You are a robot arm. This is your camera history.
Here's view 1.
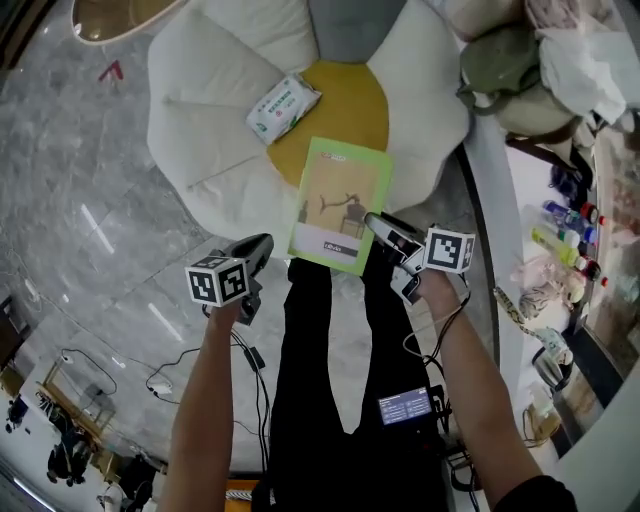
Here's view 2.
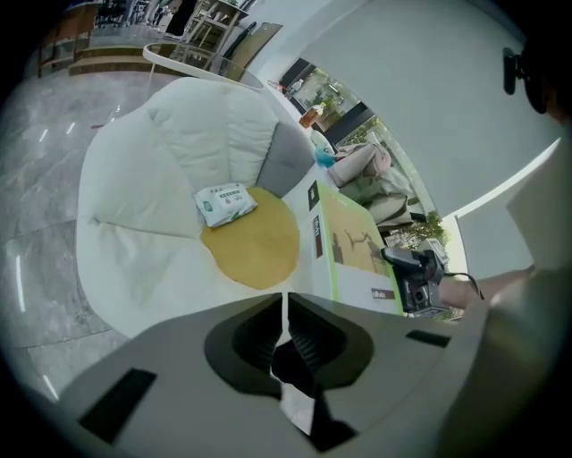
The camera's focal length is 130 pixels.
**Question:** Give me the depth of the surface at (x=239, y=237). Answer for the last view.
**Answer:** Depth: 392 mm.

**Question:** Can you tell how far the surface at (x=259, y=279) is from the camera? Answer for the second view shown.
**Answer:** Estimated at 367 mm.

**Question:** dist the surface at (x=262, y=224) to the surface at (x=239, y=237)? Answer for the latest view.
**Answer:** Best guess: 105 mm.

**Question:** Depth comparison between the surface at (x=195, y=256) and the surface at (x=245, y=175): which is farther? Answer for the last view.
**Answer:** The surface at (x=245, y=175) sits farther back.

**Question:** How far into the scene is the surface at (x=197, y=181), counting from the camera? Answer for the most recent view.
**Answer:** Estimated at 334 mm.

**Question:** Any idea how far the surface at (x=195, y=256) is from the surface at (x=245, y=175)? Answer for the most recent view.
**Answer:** Roughly 359 mm in a straight line.

